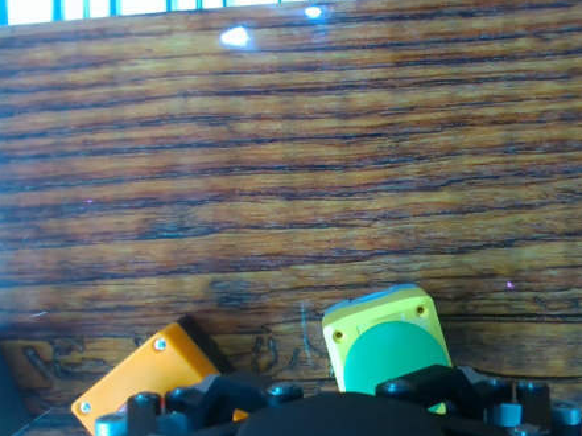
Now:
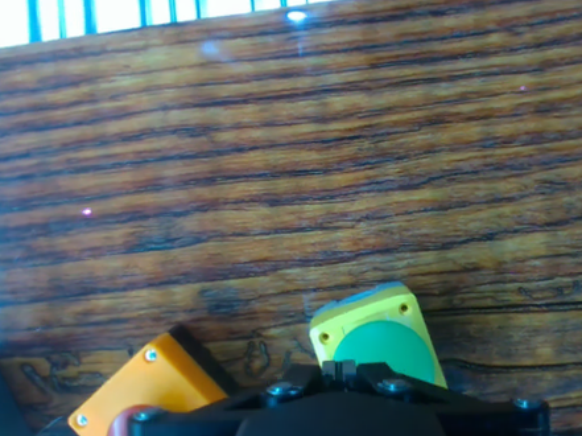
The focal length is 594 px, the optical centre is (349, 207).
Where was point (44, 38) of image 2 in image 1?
[66, 18]
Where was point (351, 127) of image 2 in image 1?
[373, 124]
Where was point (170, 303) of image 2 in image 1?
[180, 292]
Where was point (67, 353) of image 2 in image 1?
[72, 338]
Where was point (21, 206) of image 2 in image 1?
[34, 186]
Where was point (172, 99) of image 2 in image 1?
[193, 86]
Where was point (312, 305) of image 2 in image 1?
[323, 303]
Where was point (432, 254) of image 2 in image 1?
[448, 258]
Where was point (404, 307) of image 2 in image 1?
[420, 309]
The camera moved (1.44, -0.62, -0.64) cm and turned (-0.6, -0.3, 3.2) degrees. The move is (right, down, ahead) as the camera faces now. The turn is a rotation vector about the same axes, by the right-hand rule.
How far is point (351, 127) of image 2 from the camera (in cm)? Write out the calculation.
Match in image 1: (373, 124)
Lens distortion: small
Without the rotation = (373, 124) rotated by (0.6, 0.3, -3.2) degrees = (371, 116)
Shift in x = 371 - 351 = 20 px
Pixels from centre = 371 - 349 = 22 px
Depth = (focal length * move right - pixels from centre * move ahead) / shift = (594 * 1.44 - 22 * (-0.64)) / 20 = (855.36 - (-14.08)) / 20 = 869.44 / 20 = 43.5 cm
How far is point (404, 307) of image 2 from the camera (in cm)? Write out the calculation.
Match in image 1: (420, 309)
Lens distortion: small
Without the rotation = (420, 309) rotated by (0.6, 0.3, -3.2) degrees = (428, 298)
Shift in x = 428 - 404 = 24 px
Pixels from centre = 428 - 349 = 79 px
Depth = (focal length * move right - pixels from centre * move ahead) / shift = (594 * 1.44 - 79 * (-0.64)) / 24 = (855.36 - (-50.56)) / 24 = 905.92 / 24 = 37.7 cm
